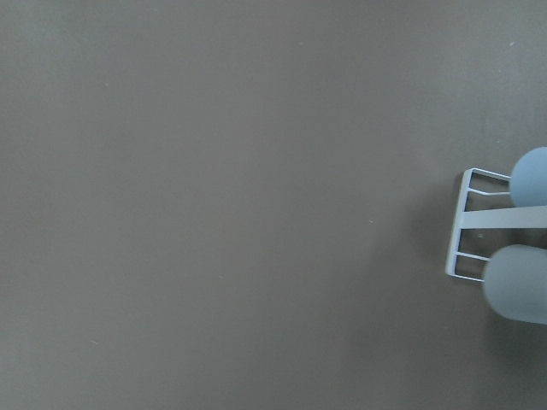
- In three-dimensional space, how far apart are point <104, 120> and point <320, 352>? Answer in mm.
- 362 millimetres
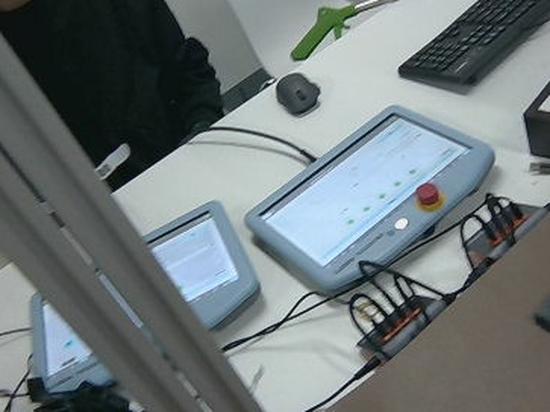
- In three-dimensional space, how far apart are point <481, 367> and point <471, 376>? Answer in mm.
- 10 millimetres
